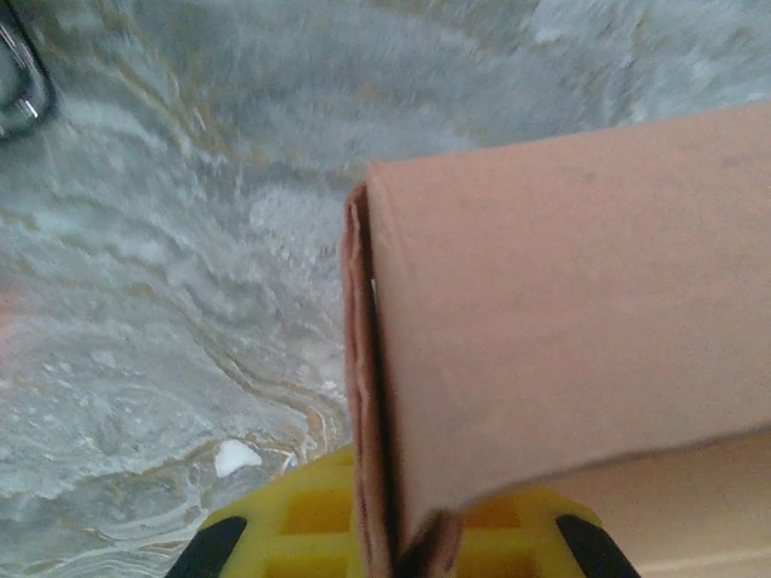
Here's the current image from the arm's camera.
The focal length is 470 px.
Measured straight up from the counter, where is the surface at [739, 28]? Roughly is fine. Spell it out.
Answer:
Zero centimetres.
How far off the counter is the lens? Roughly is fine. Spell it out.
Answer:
Twenty-three centimetres.
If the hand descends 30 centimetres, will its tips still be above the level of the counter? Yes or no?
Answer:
No.
